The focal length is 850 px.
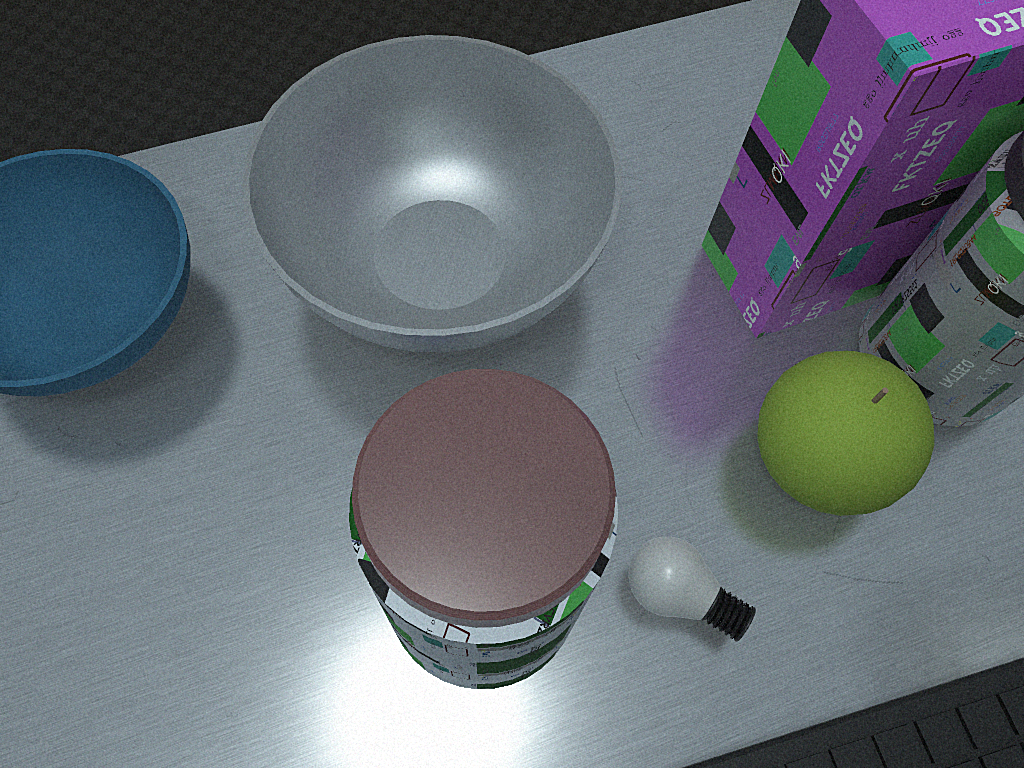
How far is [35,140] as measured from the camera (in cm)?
154.8

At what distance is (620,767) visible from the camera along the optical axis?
13.52 inches

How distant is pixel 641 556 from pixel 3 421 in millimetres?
302

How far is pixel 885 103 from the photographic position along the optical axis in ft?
0.95

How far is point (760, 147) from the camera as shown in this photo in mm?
372

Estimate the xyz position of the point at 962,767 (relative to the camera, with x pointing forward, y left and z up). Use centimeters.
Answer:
(33.2, -17.7, -15.0)

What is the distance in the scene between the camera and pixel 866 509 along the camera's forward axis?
357 millimetres

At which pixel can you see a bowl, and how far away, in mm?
[432,191], 460 mm

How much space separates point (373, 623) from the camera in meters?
0.36

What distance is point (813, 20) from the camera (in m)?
0.31

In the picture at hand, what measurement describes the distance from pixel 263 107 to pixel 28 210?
127.6 centimetres

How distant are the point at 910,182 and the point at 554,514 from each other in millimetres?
216

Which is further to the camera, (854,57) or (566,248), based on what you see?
(566,248)

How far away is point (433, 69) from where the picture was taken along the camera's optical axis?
17.13 inches

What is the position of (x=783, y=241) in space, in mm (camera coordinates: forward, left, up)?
(379, -122, 64)

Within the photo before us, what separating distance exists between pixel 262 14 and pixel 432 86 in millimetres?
1471

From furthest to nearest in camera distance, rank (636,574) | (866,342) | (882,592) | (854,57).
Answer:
(866,342) → (882,592) → (636,574) → (854,57)

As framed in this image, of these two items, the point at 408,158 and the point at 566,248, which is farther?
the point at 408,158
